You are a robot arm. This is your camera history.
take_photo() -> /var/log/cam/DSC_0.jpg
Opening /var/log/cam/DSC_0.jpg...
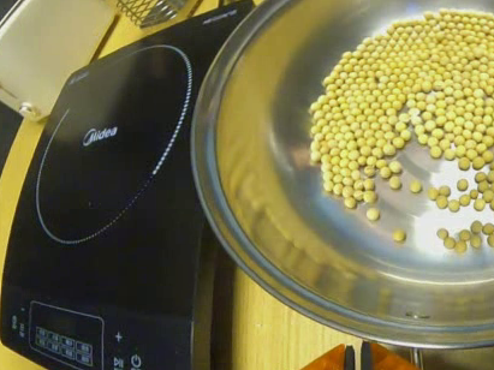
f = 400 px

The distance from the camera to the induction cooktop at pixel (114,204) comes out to 28.1cm.
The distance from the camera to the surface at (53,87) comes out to 47.7cm.
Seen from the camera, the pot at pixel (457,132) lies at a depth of 19.2cm.
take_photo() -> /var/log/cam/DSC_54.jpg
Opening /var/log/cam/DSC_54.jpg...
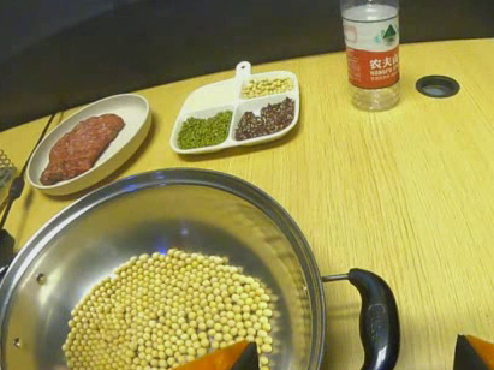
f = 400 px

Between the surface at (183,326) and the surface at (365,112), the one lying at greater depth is the surface at (365,112).
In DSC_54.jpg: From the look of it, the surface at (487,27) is 46.5cm from the camera.
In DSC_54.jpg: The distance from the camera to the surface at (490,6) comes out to 43.5cm.
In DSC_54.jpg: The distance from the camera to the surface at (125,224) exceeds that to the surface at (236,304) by 5.3cm.
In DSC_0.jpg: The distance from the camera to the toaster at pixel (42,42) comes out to 44.0cm.
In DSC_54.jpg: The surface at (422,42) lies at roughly 51.9cm from the camera.
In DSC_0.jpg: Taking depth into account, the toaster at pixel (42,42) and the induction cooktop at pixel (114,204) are 33.5cm apart.
